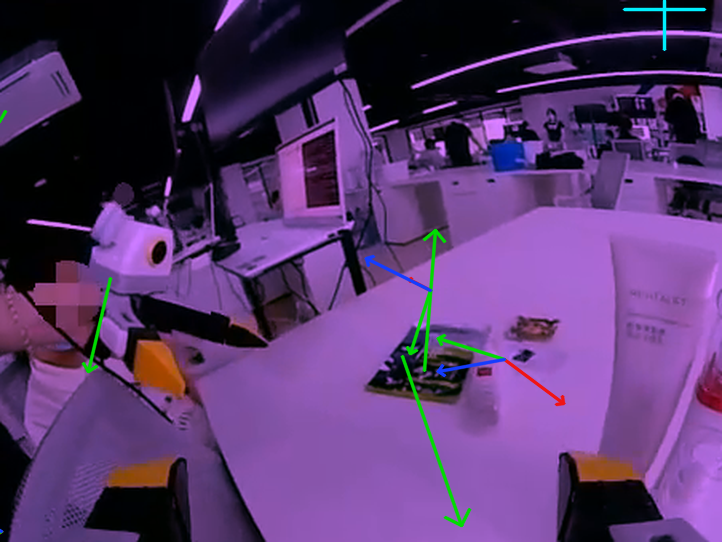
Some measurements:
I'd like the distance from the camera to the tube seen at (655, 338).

119 mm.

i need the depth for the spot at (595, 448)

202 mm.

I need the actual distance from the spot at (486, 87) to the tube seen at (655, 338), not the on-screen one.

6138 mm.

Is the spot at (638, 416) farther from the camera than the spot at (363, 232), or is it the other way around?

The spot at (363, 232).

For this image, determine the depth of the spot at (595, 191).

1769 mm.

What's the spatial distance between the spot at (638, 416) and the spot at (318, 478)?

267 mm.

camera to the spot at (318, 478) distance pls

267 mm.

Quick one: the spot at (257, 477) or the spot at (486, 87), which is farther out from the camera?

The spot at (486, 87).

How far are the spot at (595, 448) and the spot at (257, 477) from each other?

319 mm.

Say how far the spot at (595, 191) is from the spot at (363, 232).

2870 mm.

